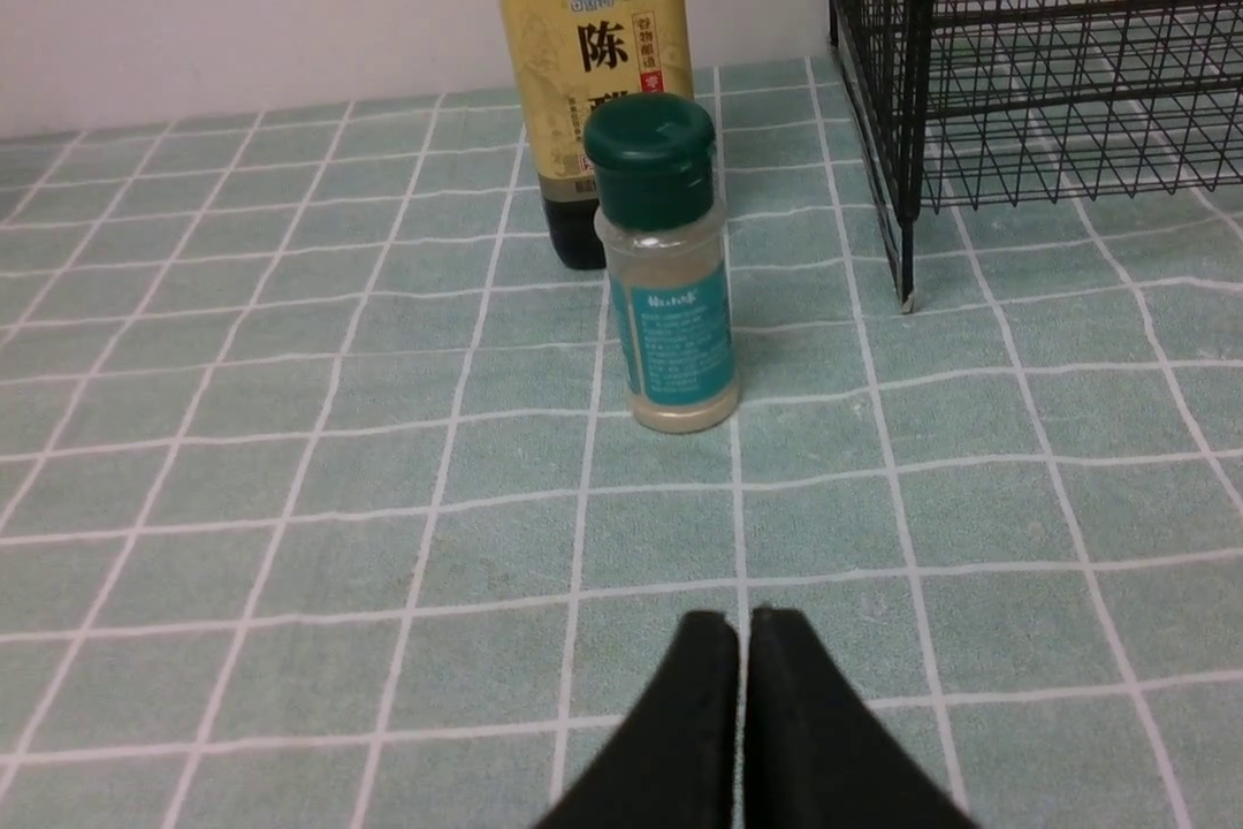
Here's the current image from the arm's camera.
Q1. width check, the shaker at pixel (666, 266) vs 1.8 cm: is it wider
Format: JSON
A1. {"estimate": true}

